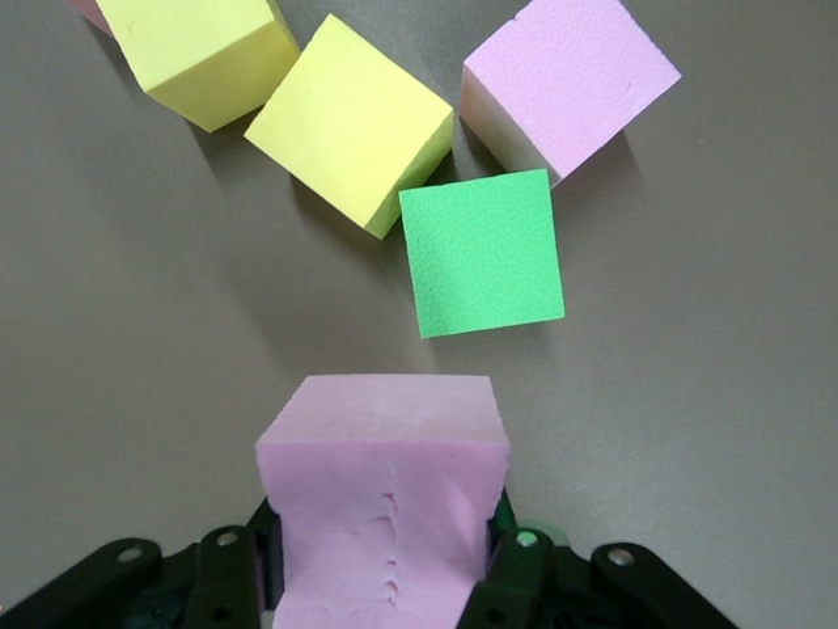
**What's the actual width across the green block @ (481, 236) (m)?**
0.059

**Checking: how far is the yellow cube @ (350, 123) from my camera right now (m)?**
0.202

**From the pink block @ (382, 468), how far is the yellow cube @ (350, 123) (m)?**
0.141

**The green block @ (481, 236) is how far from the camera (m)?**
0.203

